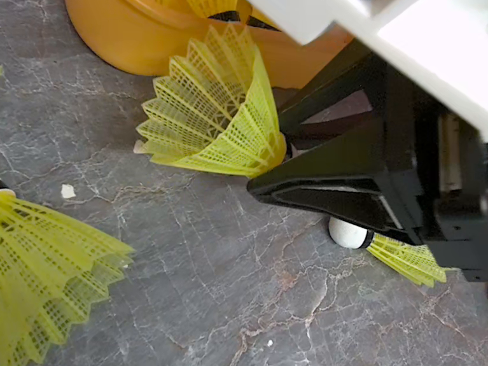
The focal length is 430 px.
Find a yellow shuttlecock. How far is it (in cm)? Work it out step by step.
Location: (209, 128)
Edges: (140, 125), (271, 92)
Span in pixels = √((271 - 140)² + (125 - 92)²) = 135 px
Actual span ≈ 6.0 cm
Distance from the camera = focal length · actual span / span in pixels = 430 · 6.0 / 135 = 19.1 cm
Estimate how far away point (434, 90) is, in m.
0.124
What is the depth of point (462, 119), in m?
0.137
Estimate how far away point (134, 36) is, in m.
0.212
